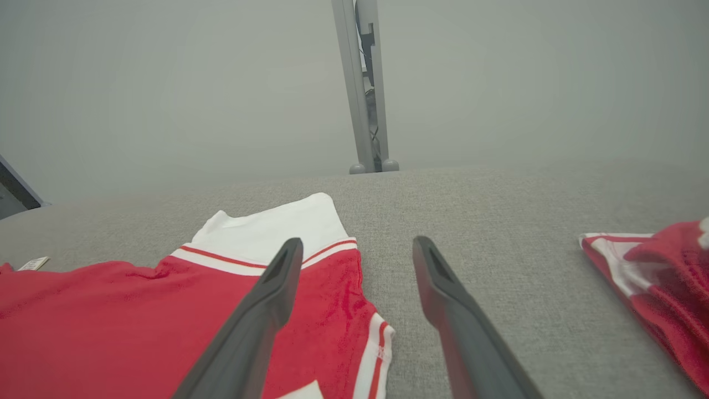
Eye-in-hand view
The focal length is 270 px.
[request] how far away is the spot at (569, 233) from the camera in this shot
Round it.
[reply] 20 centimetres.
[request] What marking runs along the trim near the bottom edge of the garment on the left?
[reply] red and white stripes
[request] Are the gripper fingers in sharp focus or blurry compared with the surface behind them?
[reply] The gripper fingers look blurry compared with the surface behind them.
[request] Which is the more faraway one, the spot at (389, 338) or the grey post at (365, 88)?
[reply] The grey post at (365, 88).
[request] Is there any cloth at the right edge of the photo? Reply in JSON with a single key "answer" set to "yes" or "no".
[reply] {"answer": "yes"}
